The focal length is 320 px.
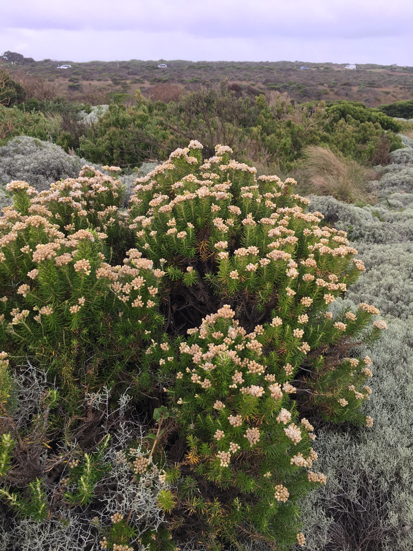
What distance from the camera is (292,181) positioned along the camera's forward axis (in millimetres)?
3246

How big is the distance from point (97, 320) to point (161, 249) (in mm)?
832

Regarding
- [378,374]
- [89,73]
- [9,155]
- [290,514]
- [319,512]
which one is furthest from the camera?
[89,73]

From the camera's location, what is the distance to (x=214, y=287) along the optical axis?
8.87ft

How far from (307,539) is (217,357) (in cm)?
137

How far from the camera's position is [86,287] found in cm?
197

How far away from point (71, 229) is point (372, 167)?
10.2 m

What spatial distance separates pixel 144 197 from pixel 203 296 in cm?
128

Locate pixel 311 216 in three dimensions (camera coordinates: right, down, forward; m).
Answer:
(0.98, -0.55, 2.94)

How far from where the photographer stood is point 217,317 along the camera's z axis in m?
2.06

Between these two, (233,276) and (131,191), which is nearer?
(233,276)

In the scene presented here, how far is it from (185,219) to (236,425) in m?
1.64

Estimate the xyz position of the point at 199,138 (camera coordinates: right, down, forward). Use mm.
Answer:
(-161, -3136, 7207)

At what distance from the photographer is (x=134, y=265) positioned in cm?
230

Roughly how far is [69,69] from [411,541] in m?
61.4

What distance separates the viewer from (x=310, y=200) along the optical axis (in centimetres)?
682

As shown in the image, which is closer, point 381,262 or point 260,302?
point 260,302

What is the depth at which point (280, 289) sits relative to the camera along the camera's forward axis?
2.31 meters

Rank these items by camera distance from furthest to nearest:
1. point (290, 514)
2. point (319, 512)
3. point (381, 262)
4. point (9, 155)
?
point (9, 155) > point (381, 262) > point (319, 512) > point (290, 514)

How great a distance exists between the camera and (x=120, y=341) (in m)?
2.15

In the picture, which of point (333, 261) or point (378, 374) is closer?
point (333, 261)

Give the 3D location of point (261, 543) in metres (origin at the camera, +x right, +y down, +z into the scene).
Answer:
(0.35, 1.72, 2.03)

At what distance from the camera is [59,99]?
44.7 ft
